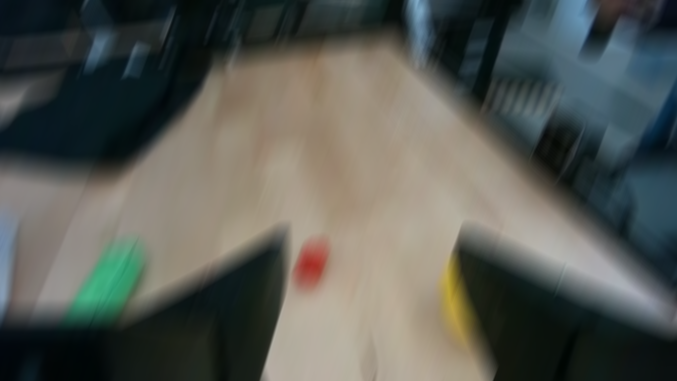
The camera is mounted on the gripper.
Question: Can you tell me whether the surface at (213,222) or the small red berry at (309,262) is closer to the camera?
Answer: The small red berry at (309,262)

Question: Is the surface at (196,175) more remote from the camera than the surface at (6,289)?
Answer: Yes

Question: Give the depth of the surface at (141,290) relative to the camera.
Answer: 27.1 cm

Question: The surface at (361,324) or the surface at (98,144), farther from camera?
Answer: The surface at (98,144)

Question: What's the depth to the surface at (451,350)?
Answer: 23.2 cm

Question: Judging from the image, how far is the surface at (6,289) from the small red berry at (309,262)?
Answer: 24.0 cm

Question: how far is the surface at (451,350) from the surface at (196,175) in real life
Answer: 30.2 cm

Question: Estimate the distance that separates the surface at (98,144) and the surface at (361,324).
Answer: 35.5 cm

